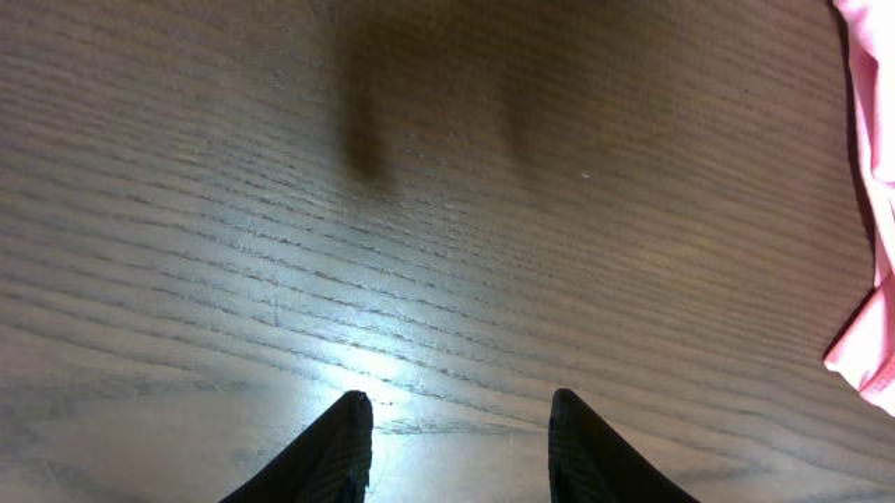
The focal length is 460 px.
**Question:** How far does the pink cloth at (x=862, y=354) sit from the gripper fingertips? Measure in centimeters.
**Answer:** roughly 19.4 cm

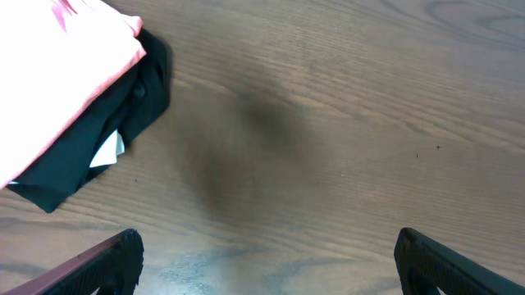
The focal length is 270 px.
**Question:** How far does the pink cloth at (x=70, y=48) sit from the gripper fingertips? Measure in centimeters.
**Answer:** roughly 22.9 cm

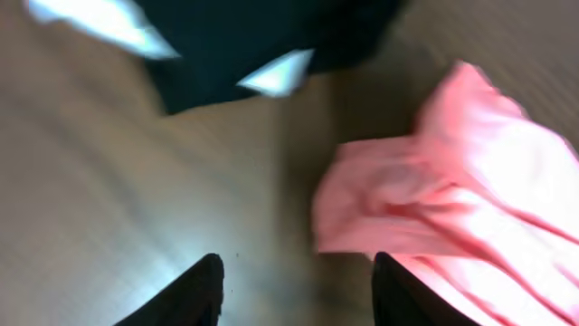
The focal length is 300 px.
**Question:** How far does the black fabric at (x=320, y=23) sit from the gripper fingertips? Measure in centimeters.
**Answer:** roughly 13.7 cm

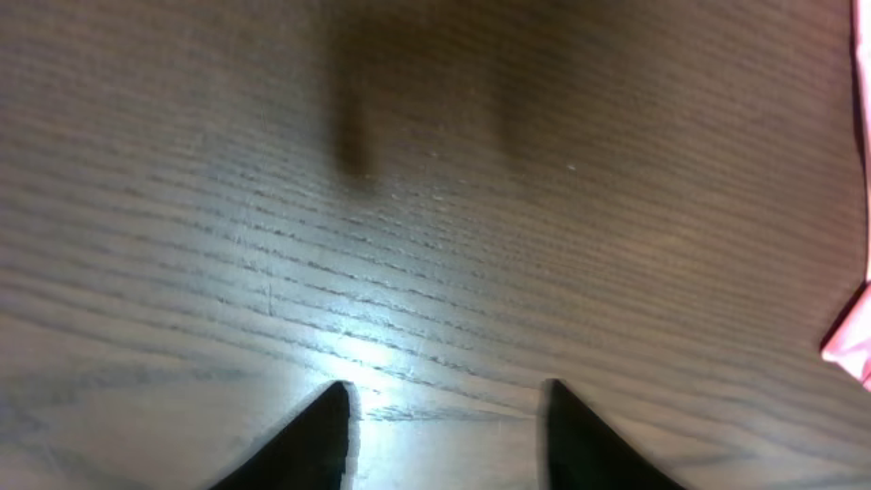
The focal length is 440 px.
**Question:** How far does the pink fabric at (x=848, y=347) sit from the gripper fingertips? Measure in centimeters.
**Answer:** roughly 19.9 cm

